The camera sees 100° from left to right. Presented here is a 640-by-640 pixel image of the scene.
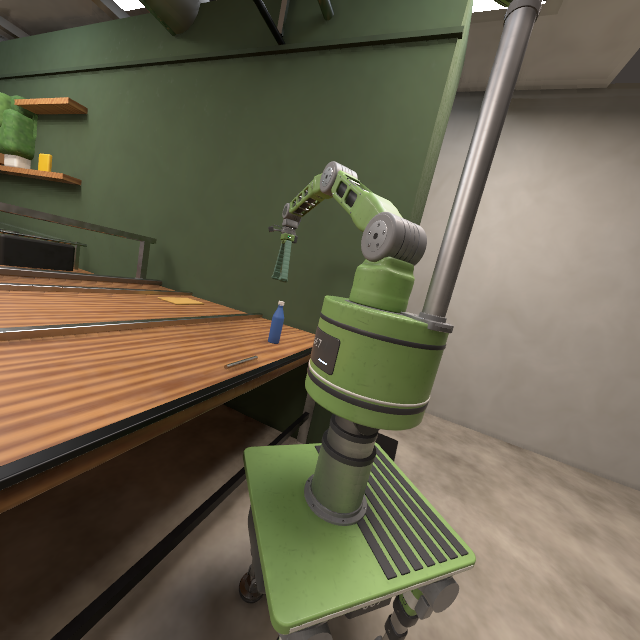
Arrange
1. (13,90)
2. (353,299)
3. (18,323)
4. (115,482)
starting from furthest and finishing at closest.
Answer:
(13,90)
(115,482)
(18,323)
(353,299)

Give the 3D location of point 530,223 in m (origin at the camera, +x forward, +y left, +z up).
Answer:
(2.490, -1.949, 0.893)

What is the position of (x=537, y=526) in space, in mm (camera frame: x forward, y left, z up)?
(1631, -1318, -1252)

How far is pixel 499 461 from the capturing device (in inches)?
89.60

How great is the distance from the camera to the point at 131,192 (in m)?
2.423

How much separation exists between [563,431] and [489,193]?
2.339 m

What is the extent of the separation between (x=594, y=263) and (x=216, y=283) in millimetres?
3219

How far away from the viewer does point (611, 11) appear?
1.725 m

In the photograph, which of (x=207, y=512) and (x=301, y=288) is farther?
(x=301, y=288)

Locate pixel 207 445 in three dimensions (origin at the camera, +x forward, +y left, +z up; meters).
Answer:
(1.673, 0.699, -0.780)

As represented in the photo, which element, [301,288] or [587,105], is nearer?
[301,288]

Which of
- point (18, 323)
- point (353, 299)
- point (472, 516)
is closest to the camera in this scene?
point (353, 299)

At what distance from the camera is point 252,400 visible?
2.064 metres

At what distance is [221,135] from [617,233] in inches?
131.15

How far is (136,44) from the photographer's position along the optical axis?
2.293 metres

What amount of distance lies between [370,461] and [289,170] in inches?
71.54

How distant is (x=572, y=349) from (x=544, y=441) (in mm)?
906

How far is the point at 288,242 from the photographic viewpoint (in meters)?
1.282

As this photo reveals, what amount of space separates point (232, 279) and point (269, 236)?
0.446 meters

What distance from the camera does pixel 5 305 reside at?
1.058 m

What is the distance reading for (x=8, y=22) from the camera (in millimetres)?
3024

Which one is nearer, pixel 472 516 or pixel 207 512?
pixel 207 512

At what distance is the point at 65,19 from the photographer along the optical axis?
288.1cm
